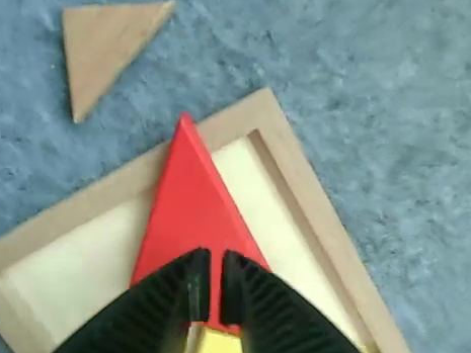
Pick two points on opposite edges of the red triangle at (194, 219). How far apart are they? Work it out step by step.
True size ≈ 3.3 cm
Opposite edges: (152, 207), (252, 236)
Apparent size = √((252 - 152)² + (236 - 207)²) = 104 px
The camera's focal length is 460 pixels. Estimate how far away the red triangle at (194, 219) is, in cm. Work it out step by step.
Distance from the camera = focal length × true size / apparent size = 460 × 3.3 / 104 = 14.6 cm
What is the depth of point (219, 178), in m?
0.14
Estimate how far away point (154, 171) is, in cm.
14.6
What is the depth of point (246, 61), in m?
0.15
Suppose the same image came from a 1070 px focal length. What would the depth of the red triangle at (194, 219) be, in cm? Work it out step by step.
Distance from the camera = focal length × true size / apparent size = 1070 × 3.3 / 104 = 34.0 cm
